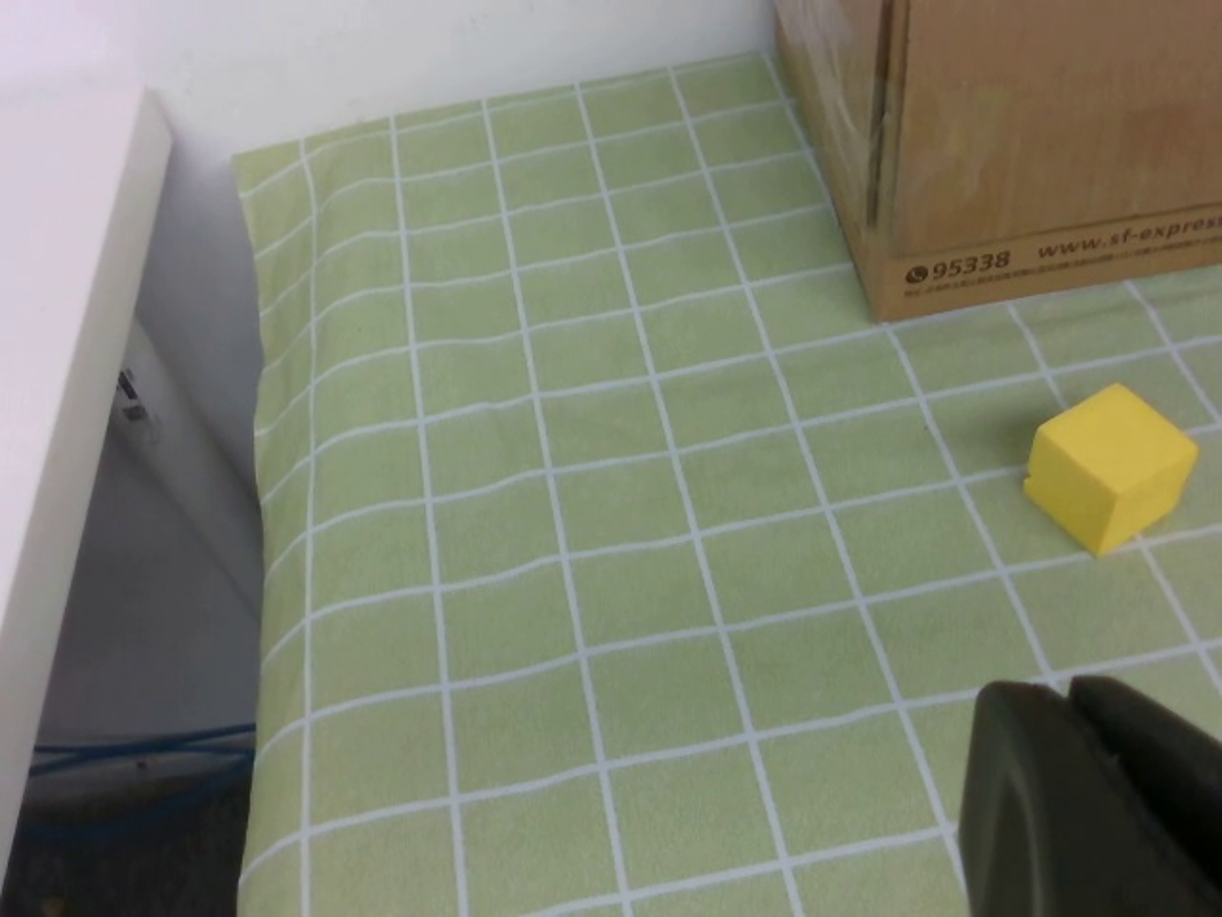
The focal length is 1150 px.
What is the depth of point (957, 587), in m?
0.396
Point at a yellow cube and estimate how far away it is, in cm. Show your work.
Location: (1108, 465)
Edges: (1053, 419), (1165, 517)
Size in the image = sqrt((1165 - 1053)^2 + (517 - 419)^2) = 149 px
True size ≈ 5.3 cm
Distance from the camera = focal length * true size / size in the image = 1150 * 5.3 / 149 = 40.9 cm
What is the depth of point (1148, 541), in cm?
39.8
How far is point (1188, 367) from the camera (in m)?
0.444
